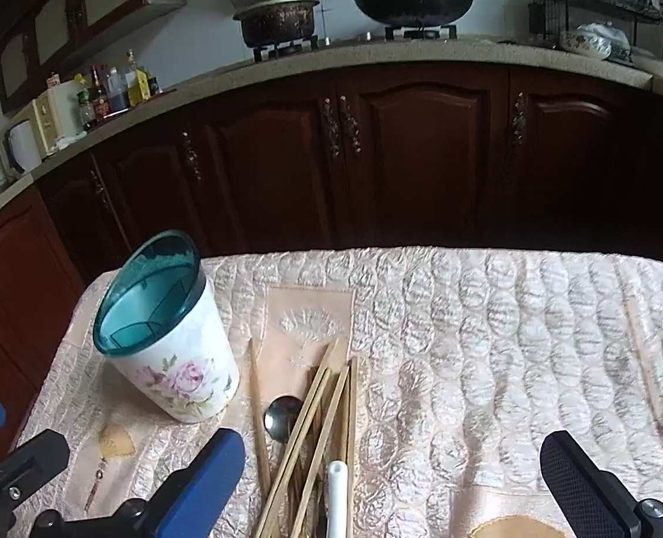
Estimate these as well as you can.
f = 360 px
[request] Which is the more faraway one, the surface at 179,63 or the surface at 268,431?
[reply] The surface at 179,63
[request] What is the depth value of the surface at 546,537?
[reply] 158 mm
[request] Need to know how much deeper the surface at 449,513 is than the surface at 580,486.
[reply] 132 mm
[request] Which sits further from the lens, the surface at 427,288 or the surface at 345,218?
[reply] The surface at 345,218
